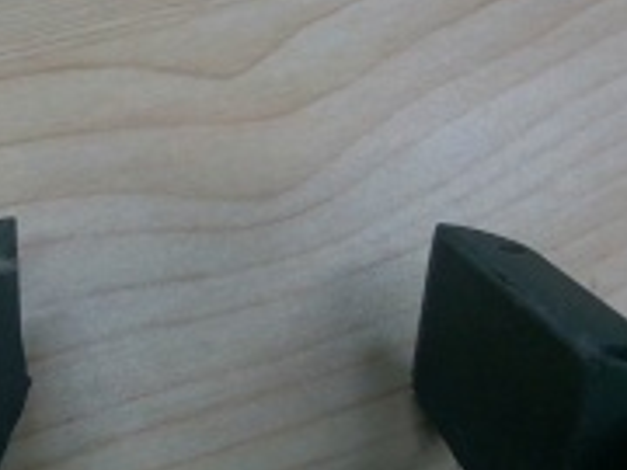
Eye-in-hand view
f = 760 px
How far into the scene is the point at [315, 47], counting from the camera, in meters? The point at [315, 47] sits about 0.14m away.
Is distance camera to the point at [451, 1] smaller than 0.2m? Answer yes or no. Yes
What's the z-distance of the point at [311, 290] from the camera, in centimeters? 12cm or so.
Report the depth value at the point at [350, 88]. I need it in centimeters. Somewhere near 14cm.
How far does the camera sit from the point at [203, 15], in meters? The camera is 0.14m from the point at [203, 15].
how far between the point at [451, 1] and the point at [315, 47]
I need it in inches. They're about 1in apart.
